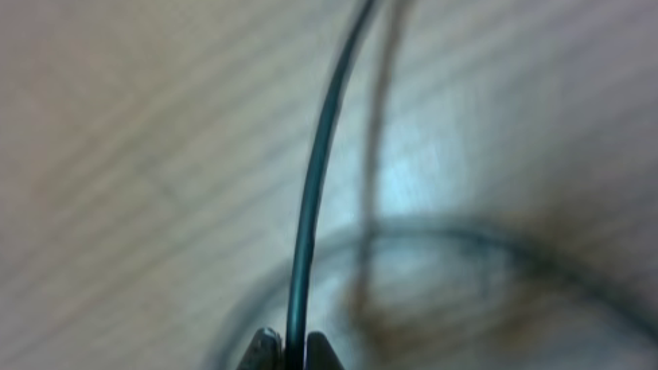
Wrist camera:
Of point 32,237 and point 330,10, the shallower in depth is point 330,10.
Taking depth into account, point 330,10 and point 631,135 are 8.4 centimeters apart.
In camera coordinates, point 77,98 has a depth of 15.6 centimeters.
